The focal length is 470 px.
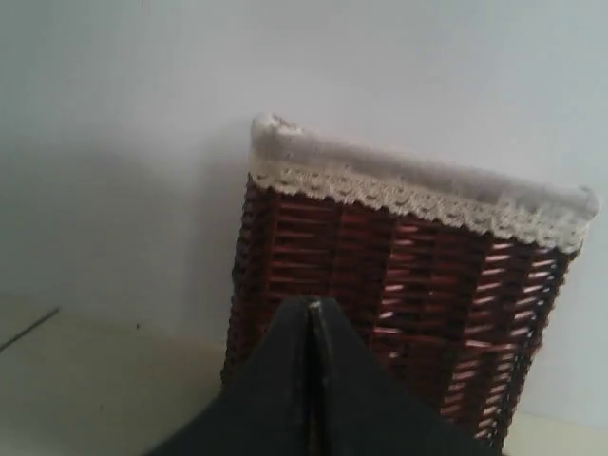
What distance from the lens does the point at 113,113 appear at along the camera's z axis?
655 mm

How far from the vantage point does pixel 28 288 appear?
0.732 meters

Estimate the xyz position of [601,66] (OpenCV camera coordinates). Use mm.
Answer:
(387, -181, 610)

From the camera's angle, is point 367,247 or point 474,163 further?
point 474,163

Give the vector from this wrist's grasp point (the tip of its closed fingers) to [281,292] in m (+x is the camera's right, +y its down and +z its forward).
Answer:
(-0.019, 0.040, 0.273)

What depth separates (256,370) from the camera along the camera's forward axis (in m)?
0.082

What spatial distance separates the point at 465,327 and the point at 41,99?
0.619 metres

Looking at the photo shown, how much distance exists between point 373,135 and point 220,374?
1.290 ft

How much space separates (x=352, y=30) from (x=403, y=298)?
37.3cm

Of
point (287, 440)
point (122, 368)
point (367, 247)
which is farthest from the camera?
point (122, 368)

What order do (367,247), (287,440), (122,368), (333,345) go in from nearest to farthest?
(287,440) < (333,345) < (367,247) < (122,368)

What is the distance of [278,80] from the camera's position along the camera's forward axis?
0.630 metres

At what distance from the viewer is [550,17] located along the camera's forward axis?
600 mm

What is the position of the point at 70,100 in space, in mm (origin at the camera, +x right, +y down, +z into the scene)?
(-321, -148, 656)

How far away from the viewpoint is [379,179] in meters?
0.377

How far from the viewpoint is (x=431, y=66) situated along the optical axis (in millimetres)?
620

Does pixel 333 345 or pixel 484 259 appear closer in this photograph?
pixel 333 345

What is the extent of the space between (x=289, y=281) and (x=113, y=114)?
412 mm

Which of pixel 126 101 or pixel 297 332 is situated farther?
pixel 126 101

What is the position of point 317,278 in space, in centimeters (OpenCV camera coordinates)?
(1.3, 6.0, 39.2)

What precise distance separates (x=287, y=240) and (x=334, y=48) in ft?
1.106

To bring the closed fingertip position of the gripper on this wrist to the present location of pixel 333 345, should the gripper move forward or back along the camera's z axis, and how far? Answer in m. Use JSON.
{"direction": "back", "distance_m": 0.030}

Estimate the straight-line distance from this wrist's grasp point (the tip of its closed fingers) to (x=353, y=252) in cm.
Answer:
27.3

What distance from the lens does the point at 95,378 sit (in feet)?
1.929

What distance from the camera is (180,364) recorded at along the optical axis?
2.151ft

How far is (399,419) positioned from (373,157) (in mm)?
319

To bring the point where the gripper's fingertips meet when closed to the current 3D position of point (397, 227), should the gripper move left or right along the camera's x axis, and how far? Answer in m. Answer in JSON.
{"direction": "right", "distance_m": 0.078}
